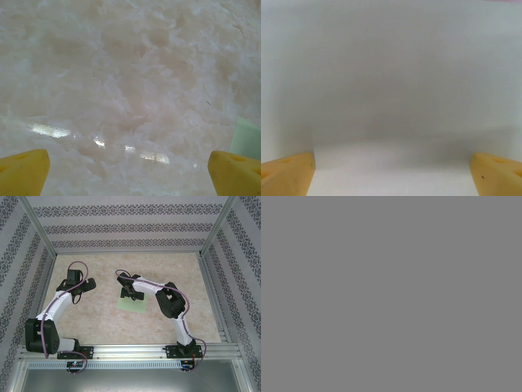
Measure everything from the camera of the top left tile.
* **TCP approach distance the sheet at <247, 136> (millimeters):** 148
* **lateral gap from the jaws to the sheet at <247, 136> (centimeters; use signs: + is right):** 20
